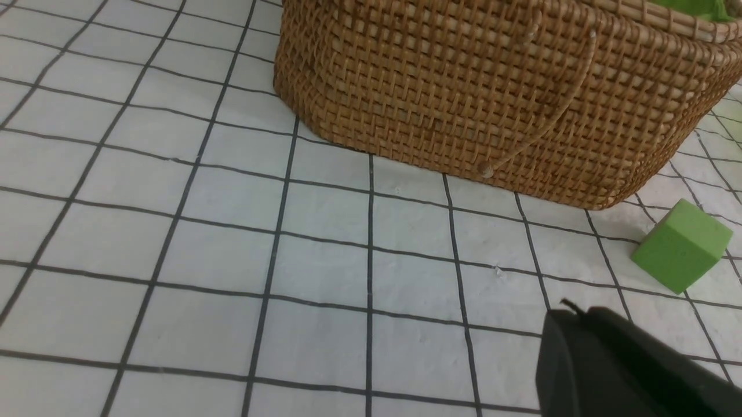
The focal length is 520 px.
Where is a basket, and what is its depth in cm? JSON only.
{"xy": [464, 87], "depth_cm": 27.2}
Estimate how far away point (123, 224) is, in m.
0.23
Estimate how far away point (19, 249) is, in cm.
21.2
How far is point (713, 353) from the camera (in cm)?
27.3
